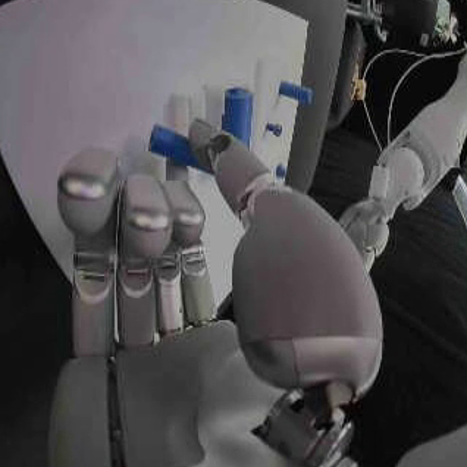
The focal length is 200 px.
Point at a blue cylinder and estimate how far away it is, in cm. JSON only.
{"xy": [237, 115], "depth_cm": 15.1}
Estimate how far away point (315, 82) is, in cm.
36.3
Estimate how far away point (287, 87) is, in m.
0.22
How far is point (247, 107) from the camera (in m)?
0.15
